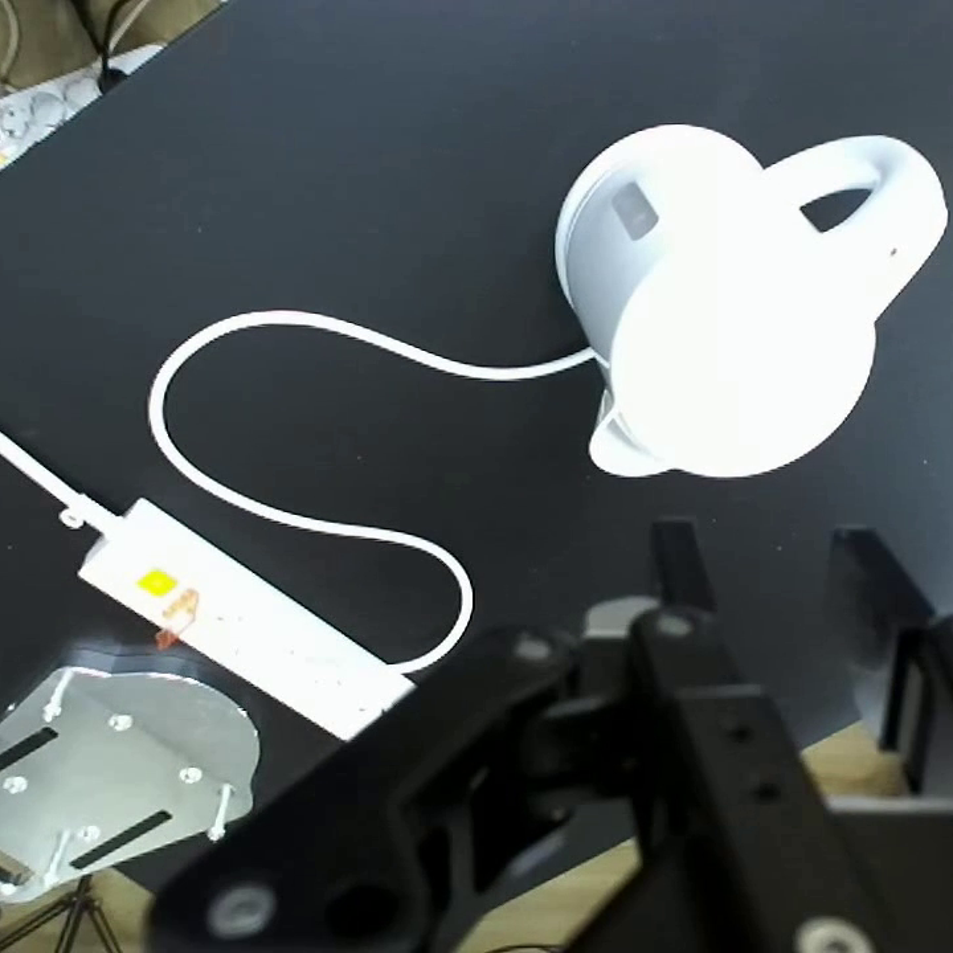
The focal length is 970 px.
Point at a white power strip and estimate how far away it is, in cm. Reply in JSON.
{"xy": [158, 567], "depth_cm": 61.4}
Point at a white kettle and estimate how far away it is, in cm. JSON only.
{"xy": [728, 299], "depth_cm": 42.3}
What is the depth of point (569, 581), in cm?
71.1
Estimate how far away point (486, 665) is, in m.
0.12
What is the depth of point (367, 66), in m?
0.52
